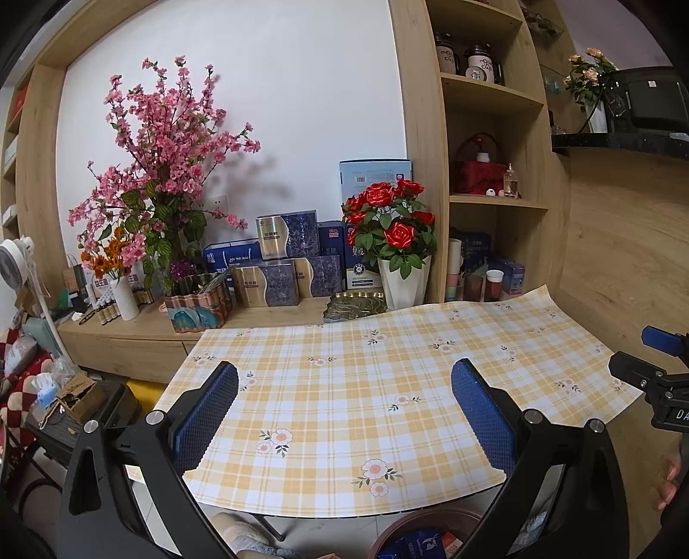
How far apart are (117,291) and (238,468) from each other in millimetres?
1010

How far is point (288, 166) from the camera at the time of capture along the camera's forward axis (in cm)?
97.4

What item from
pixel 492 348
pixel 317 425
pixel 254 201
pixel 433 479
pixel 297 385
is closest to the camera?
pixel 433 479

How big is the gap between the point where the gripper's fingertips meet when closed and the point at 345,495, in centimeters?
31.9

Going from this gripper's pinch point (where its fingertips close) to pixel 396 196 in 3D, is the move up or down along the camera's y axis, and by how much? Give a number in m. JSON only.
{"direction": "up", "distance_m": 0.289}

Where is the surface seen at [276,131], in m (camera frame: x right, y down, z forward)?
(-0.266, -0.623, 0.915)

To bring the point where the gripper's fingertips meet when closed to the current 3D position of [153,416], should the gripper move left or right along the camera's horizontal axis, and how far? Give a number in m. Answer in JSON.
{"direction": "left", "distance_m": 0.062}

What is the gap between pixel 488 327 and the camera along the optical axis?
2.221ft

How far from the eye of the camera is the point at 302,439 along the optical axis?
402mm

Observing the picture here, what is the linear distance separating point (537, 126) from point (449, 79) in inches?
14.99

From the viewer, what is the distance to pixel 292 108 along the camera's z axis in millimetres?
879

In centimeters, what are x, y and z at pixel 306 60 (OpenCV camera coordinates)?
(-15.0, -93.1, 79.2)

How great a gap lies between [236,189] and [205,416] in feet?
3.617

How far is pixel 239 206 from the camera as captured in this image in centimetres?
102.7

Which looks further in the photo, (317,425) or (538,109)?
(538,109)

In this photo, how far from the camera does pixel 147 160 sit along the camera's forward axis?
2.218 ft

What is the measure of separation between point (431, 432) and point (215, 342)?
61.4cm

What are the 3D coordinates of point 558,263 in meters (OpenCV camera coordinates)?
(0.803, -0.084, 0.744)

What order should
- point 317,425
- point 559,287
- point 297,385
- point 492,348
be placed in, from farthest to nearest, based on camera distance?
1. point 559,287
2. point 492,348
3. point 297,385
4. point 317,425

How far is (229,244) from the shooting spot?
1018 millimetres

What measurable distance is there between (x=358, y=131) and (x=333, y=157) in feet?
0.487

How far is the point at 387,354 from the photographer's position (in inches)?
24.38

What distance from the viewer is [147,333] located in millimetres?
831

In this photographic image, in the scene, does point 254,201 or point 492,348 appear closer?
point 492,348

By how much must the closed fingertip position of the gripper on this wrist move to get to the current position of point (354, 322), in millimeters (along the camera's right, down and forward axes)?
(35, 71, 638)

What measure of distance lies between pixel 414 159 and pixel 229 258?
81.7 centimetres

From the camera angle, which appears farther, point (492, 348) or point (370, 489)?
point (492, 348)
